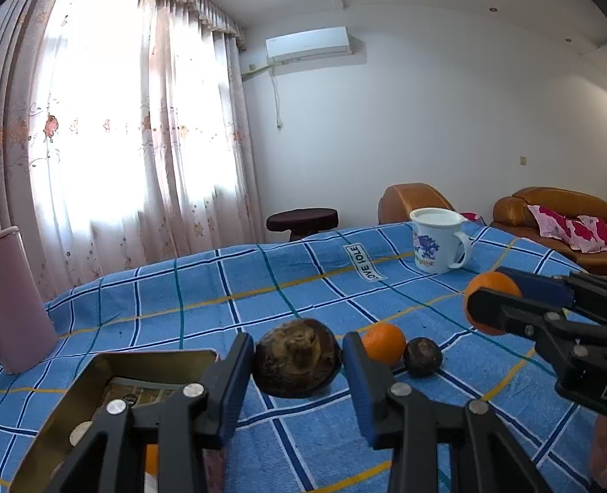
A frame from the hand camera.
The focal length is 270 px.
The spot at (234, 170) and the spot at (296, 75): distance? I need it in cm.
118.3 centimeters
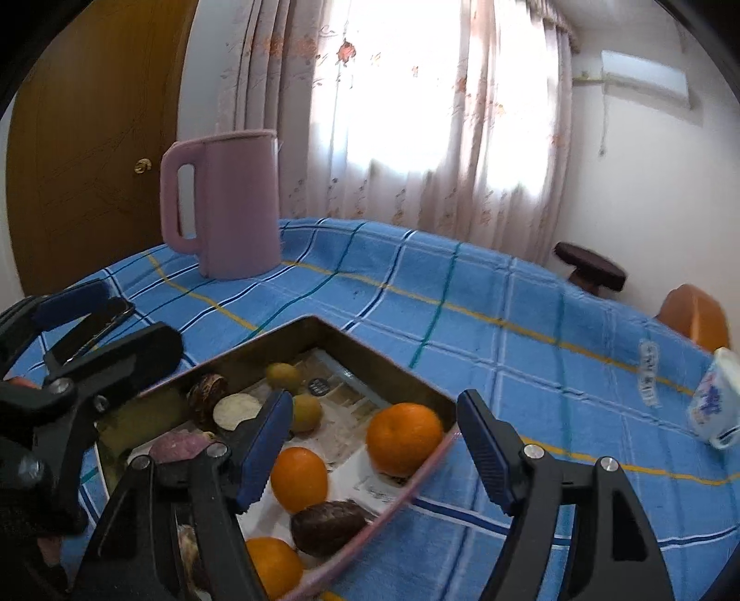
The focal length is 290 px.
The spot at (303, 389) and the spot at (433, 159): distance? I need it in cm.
130.6 centimeters
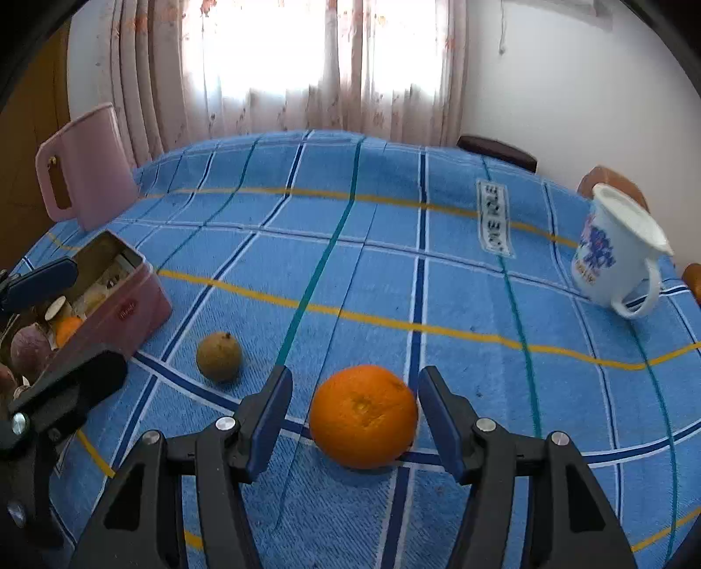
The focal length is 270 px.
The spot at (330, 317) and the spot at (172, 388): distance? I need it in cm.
11.0 centimeters
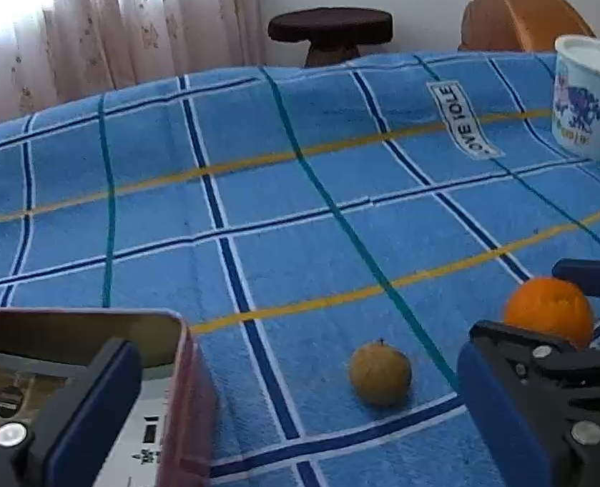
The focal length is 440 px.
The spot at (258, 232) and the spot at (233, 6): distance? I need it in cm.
208.4 centimeters
